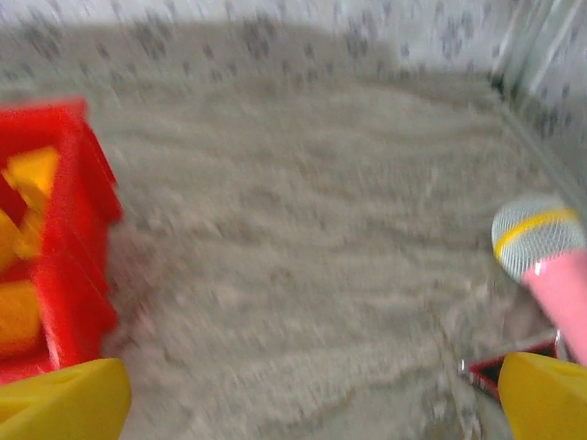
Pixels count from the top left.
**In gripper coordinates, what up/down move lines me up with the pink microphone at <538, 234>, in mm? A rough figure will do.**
down: 25

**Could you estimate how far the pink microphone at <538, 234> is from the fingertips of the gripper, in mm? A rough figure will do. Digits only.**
191

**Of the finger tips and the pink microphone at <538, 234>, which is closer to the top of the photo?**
the pink microphone at <538, 234>

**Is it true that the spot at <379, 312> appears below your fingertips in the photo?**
no

